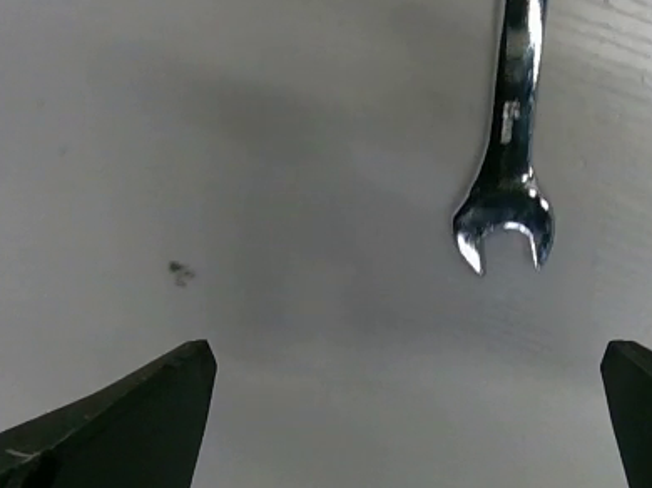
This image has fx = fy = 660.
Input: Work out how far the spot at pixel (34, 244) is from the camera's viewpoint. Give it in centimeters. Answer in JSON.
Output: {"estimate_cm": 24.8}
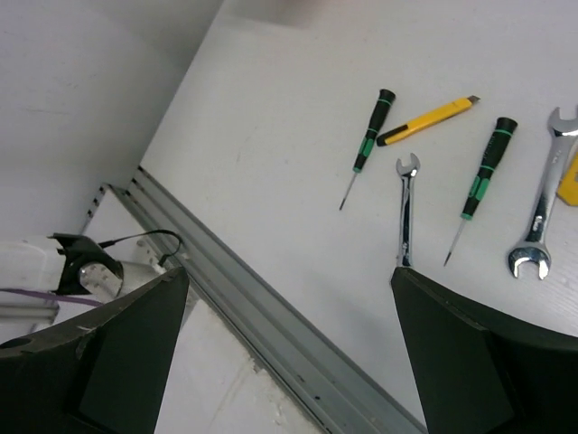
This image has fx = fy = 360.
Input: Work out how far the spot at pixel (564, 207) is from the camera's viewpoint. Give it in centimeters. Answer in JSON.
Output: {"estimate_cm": 29.5}
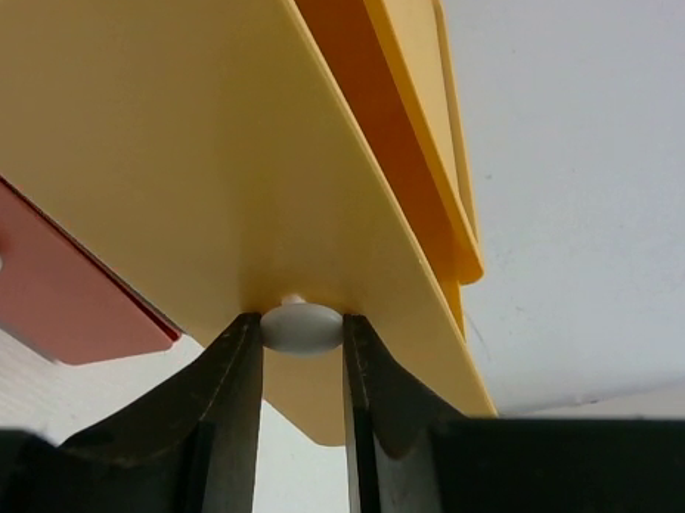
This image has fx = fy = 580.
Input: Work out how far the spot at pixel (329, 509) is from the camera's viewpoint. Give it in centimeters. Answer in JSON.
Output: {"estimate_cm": 56.7}
